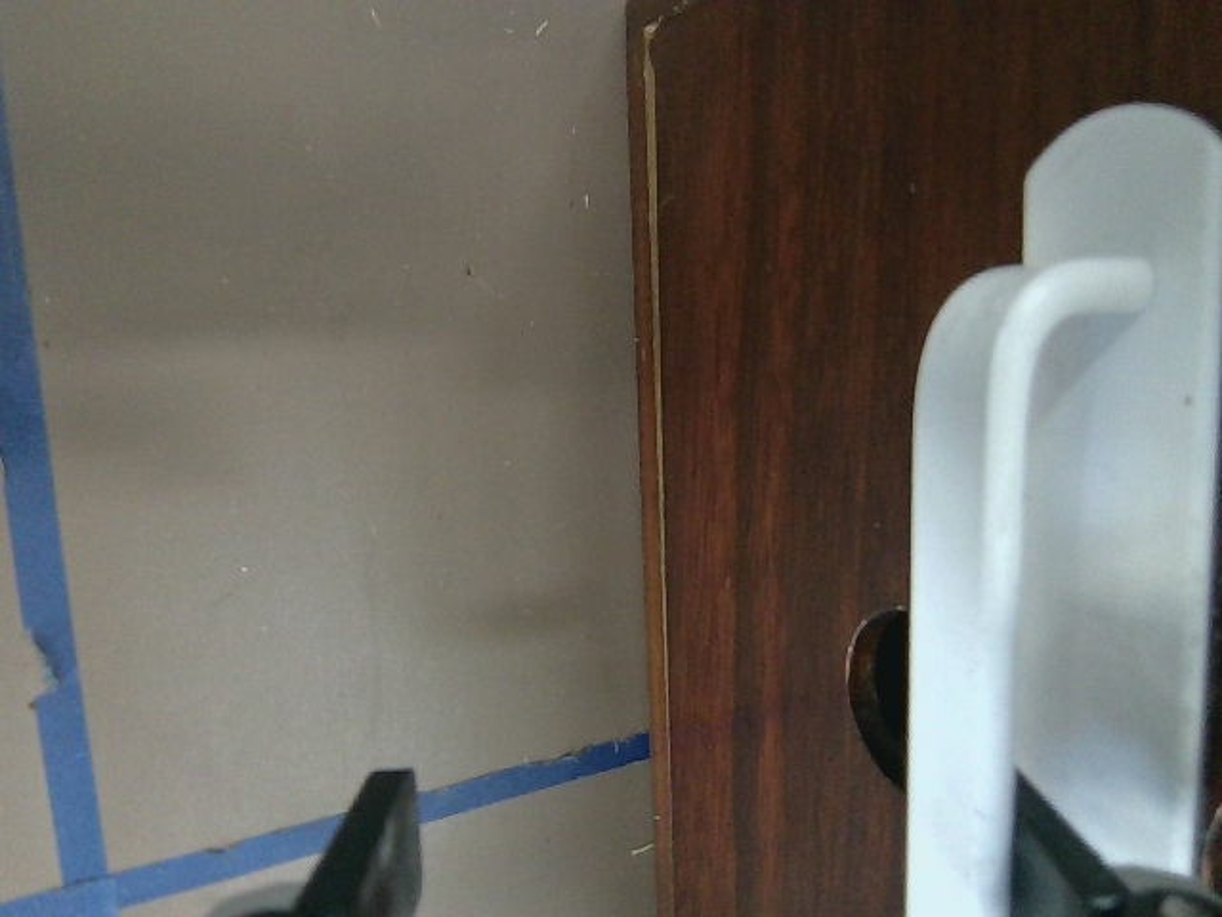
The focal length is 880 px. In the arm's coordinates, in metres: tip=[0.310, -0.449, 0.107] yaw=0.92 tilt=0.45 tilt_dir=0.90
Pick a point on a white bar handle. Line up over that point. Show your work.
White bar handle: at (1070, 478)
Going straight down, the gripper lands at: (490, 625)
Error right in the image ≈ 0.044 m
Error up in the image ≈ 0.058 m
Image right, in the arm's axes = (cos(yaw), sin(yaw)) = (cos(0.92), sin(0.92)) = (0.606, 0.796)
Image up, in the arm's axes = (-sin(yaw), cos(yaw)) = (-0.796, 0.606)
Move = error right × image right + error up × image up = 0.044 × (0.606, 0.796) + 0.058 × (-0.796, 0.606) = (-0.020, 0.070) m
New position = tip + move = (0.310, -0.449) + (-0.020, 0.070) = (0.290, -0.379) m
Length of the move = √((-0.020)² + 0.070²) = 0.073 m
Already lined up (within 0.02 m)? 0.073 ≥ 0.02, so no
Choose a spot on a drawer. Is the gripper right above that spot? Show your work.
Drawer: at (764, 381)
Going straight down, the gripper lands at: (490, 625)
Error right in the image ≈ 0.050 m
Error up in the image ≈ 0.072 m
Image right, in the arm's axes = (cos(yaw), sin(yaw)) = (cos(0.92), sin(0.92)) = (0.606, 0.796)
Image up, in the arm's axes = (-sin(yaw), cos(yaw)) = (-0.796, 0.606)
Move = error right × image right + error up × image up = 0.050 × (0.606, 0.796) + 0.072 × (-0.796, 0.606) = (-0.027, 0.083) m
New position = tip + move = (0.310, -0.449) + (-0.027, 0.083) = (0.283, -0.366) m
Length of the move = √((-0.027)² + 0.083²) = 0.087 m
Lined up (within 0.02 m)? 0.087 ≥ 0.02, so no
